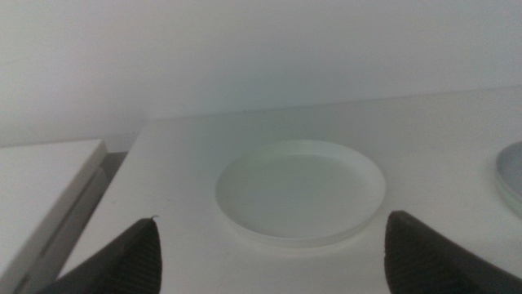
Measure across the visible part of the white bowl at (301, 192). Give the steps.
True span ≈ 18.2 cm
Edges: (216, 189), (385, 189)
Span in pixels = 385 − 216 = 169 px
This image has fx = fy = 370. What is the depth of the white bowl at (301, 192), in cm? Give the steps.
Depth = focal length × true span / span in pixels = 370 × 18.2 / 169 = 39.8 cm
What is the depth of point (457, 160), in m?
0.441
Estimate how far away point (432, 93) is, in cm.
62.6
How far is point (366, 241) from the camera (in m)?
0.340
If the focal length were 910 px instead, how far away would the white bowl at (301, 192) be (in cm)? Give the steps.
Depth = focal length × true span / span in pixels = 910 × 18.2 / 169 = 98.0 cm
